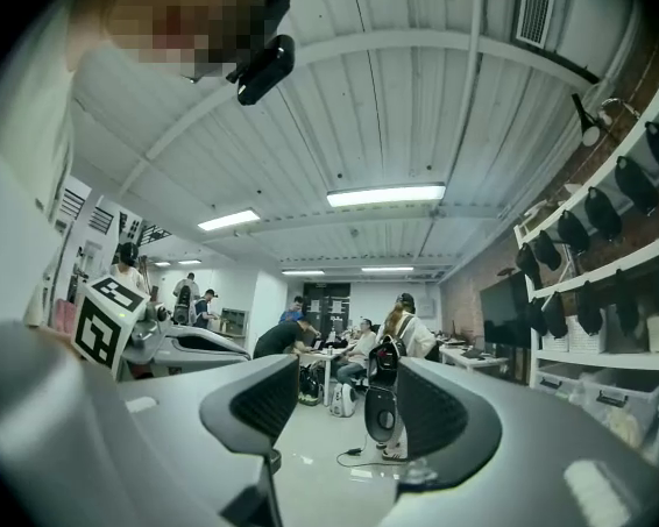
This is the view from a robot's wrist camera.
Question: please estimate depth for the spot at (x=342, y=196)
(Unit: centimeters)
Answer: ~169 cm.

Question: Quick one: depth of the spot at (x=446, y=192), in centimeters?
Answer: ~184 cm.

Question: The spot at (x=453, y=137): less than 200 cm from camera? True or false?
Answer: True.

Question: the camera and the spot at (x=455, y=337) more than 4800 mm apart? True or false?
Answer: False.

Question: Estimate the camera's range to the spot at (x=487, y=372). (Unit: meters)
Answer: ~1.75 m.

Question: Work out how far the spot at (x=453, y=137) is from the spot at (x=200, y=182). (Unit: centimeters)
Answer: ~301 cm.

